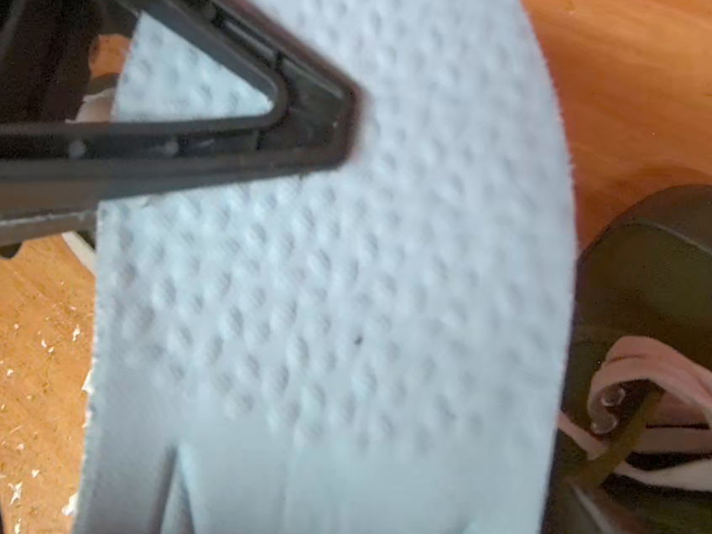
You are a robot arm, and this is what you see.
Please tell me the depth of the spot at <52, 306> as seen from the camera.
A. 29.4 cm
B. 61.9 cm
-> A. 29.4 cm
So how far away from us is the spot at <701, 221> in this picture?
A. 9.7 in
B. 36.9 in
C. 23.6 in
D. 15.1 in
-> A. 9.7 in
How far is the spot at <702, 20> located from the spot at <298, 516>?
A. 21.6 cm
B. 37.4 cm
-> B. 37.4 cm
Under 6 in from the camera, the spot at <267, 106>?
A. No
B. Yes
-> B. Yes
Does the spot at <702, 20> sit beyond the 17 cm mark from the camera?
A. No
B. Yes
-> B. Yes
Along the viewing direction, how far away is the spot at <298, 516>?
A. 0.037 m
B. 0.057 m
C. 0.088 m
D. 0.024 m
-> C. 0.088 m
